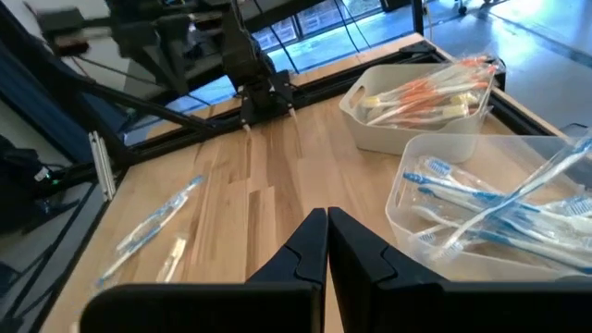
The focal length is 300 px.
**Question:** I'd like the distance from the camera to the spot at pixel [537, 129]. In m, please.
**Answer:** 0.393

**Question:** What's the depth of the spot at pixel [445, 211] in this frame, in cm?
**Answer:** 33.2

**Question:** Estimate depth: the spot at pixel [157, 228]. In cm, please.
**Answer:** 50.4

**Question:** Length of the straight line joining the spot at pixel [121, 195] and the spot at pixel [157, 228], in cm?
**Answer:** 18.5

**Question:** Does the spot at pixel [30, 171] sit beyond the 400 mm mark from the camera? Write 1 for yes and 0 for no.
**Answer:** 1

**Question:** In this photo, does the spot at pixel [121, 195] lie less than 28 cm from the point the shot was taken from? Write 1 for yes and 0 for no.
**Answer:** 0

